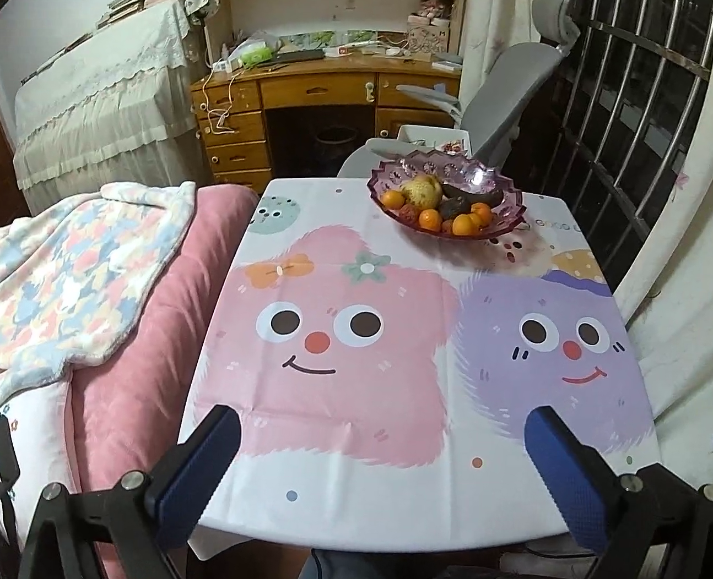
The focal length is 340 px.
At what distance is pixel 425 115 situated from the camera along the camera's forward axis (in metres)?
1.265

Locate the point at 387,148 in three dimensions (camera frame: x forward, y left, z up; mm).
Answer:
(731, -67, 325)

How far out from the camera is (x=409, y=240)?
0.563 meters

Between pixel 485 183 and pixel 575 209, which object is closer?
pixel 485 183

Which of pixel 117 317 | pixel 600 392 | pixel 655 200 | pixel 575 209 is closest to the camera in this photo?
pixel 600 392

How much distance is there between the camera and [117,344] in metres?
0.571

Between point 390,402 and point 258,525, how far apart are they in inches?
8.40

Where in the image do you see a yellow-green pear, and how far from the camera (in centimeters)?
[423, 191], 51.5 centimeters

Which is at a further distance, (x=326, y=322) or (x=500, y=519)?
(x=326, y=322)

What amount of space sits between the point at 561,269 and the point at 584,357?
0.177 metres

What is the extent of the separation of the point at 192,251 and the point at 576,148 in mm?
1076

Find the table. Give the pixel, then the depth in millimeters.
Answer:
(381, 507), 306 millimeters

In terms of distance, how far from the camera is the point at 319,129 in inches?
70.66

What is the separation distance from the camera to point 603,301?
46.9 cm

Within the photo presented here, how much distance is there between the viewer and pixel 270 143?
145.8 centimetres

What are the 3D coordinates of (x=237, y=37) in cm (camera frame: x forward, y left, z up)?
(138.3, 66.4, 137.4)

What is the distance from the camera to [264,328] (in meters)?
0.460

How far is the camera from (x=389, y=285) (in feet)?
1.642

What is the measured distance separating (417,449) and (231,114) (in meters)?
1.500

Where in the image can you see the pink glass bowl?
[497, 185]
